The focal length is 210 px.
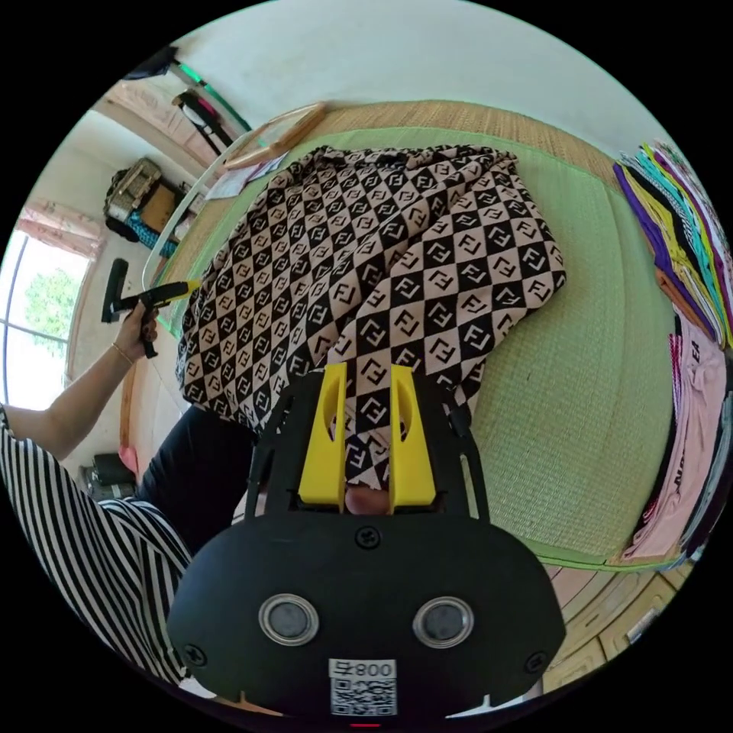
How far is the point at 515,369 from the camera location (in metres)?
0.22

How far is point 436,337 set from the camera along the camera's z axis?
23.8 cm

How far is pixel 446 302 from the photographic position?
0.24 metres

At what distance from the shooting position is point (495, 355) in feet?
0.76

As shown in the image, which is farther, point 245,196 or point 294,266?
point 245,196

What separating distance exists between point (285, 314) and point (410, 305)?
7.86 inches

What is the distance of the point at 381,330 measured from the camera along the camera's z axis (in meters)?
0.25

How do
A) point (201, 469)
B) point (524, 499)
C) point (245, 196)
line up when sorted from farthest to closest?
1. point (245, 196)
2. point (201, 469)
3. point (524, 499)

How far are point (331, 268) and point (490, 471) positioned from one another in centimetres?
35.4

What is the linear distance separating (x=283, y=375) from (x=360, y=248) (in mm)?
207

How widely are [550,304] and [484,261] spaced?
11.5 centimetres

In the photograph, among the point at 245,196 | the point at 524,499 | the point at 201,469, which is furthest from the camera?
the point at 245,196

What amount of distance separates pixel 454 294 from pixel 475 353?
0.07 meters

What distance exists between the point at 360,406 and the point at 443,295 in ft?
0.54

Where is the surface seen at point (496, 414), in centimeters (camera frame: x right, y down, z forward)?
(14.4, 5.2, 21.9)

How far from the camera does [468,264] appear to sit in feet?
0.76

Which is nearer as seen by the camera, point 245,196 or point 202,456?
point 202,456

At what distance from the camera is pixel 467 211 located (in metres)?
0.24

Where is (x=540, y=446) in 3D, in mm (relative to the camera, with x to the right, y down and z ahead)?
(197, 89, 194)

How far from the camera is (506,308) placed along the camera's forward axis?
218 millimetres

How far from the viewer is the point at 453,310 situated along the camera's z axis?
0.773ft

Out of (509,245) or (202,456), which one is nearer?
(509,245)

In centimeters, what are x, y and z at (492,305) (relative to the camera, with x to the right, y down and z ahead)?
(14.4, -7.5, 22.3)
